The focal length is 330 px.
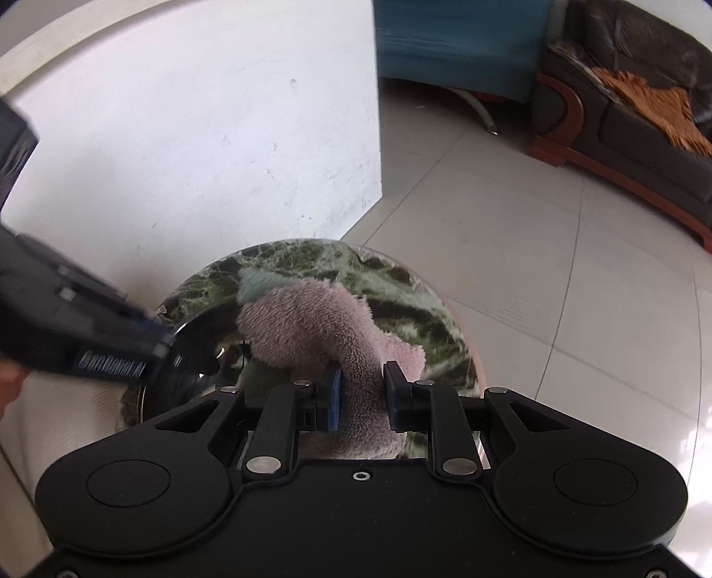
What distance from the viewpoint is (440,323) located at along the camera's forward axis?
23.8 centimetres

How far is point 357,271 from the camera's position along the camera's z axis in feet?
0.896

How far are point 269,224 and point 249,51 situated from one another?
14.63 inches

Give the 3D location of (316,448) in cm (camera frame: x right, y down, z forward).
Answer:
(-1.9, 6.5, 12.5)

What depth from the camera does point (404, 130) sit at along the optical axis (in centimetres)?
140.7

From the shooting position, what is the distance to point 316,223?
0.848 meters

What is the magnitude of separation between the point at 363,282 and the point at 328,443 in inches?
6.19

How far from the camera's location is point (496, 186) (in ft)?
3.682

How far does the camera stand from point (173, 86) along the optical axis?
14.15 inches

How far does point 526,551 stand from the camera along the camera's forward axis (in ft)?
0.107

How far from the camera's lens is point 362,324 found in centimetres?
14.7

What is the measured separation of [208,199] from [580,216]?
1182 millimetres

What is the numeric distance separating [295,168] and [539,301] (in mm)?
710

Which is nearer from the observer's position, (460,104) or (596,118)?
(596,118)

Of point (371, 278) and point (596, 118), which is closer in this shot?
point (371, 278)

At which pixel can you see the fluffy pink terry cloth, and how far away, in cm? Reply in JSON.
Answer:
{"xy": [311, 325], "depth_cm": 14.9}

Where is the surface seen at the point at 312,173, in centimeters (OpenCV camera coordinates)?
(-11.6, -27.8, 74.1)
